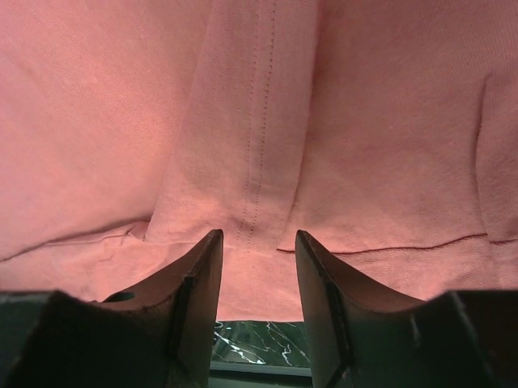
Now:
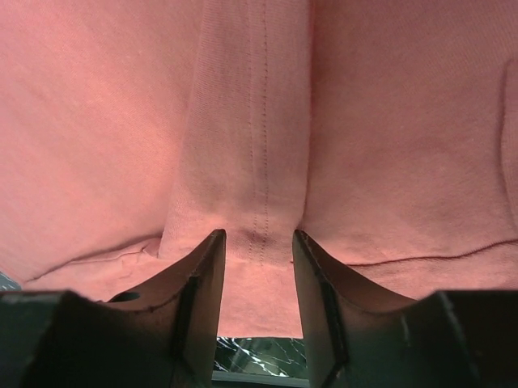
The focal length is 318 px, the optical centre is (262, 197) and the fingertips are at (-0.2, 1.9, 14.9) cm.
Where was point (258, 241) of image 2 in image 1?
[246, 229]
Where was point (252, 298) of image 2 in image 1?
[235, 283]
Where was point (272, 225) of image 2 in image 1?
[261, 214]
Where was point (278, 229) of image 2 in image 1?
[267, 219]
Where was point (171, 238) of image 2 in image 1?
[161, 221]
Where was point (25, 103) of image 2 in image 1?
[13, 78]
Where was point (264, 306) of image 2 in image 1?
[246, 291]
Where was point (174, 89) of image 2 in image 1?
[174, 76]
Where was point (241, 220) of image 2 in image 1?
[232, 208]
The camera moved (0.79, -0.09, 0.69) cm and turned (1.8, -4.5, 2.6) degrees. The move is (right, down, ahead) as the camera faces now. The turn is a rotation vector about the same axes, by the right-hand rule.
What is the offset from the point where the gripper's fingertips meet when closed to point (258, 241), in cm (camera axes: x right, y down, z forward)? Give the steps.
Same point in image 1: (246, 229)
Lens distortion: small
Without the rotation = (246, 229) rotated by (-1.8, 4.5, -2.6) degrees = (273, 239)
Shift in x = 273 − 258 = 15 px
Pixels from centre = 273 − 262 = 11 px
Depth = (focal length × move right − pixels from centre × move ahead) / shift = (318 × 0.79 − 11 × 0.69) / 15 = (251.22 − 7.59) / 15 = 243.63 / 15 = 16.2 cm
Right of the camera = (x − centre x) × depth / focal length = (258 − 262) × 16.2 / 318 = -0.2 cm
Down from the camera = (y − centre y) × depth / focal length = (241 − 197) × 16.2 / 318 = 2.2 cm
Offset = (right, down, depth) − fingertips = (-0.2, 2.2, 16.2) − (-0.2, 1.9, 14.9) = (0.0, 0.3, 1.3) cm
Between the fingers? maybe
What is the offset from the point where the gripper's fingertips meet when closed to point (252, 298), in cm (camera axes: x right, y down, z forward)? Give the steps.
Same point in image 1: (235, 283)
Lens distortion: small
Without the rotation = (235, 283) rotated by (-1.8, 4.5, -2.6) degrees = (264, 294)
Shift in x = 264 − 252 = 12 px
Pixels from centre = 264 − 262 = 2 px
Depth = (focal length × move right − pixels from centre × move ahead) / shift = (318 × 0.79 − 2 × 0.69) / 12 = (251.22 − 1.38) / 12 = 249.84 / 12 = 20.8 cm
Right of the camera = (x − centre x) × depth / focal length = (252 − 262) × 20.8 / 318 = -0.7 cm
Down from the camera = (y − centre y) × depth / focal length = (298 − 197) × 20.8 / 318 = 6.6 cm
Offset = (right, down, depth) − fingertips = (-0.7, 6.6, 20.8) − (-0.2, 1.9, 14.9) = (-0.5, 4.7, 5.9) cm
Between the fingers? no
